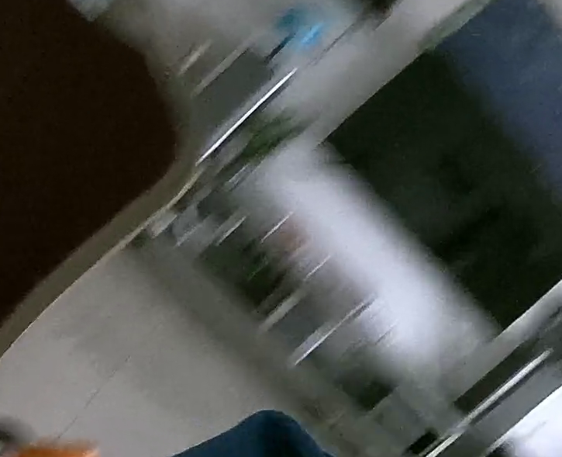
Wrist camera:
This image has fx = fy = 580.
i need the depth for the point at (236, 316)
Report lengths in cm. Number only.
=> 245.3
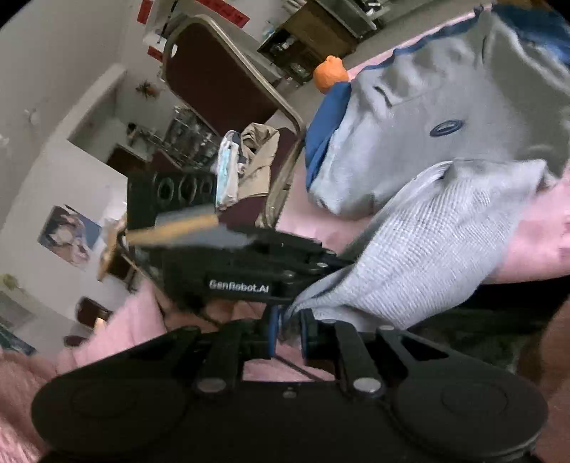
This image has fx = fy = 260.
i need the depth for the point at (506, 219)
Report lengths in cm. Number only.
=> 14.9
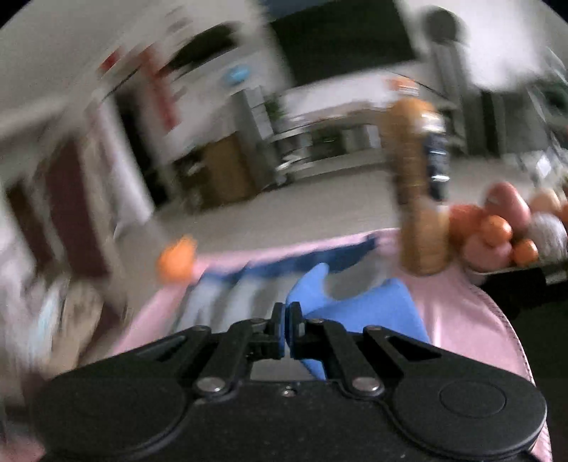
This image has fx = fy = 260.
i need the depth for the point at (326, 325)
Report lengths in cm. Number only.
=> 9.2
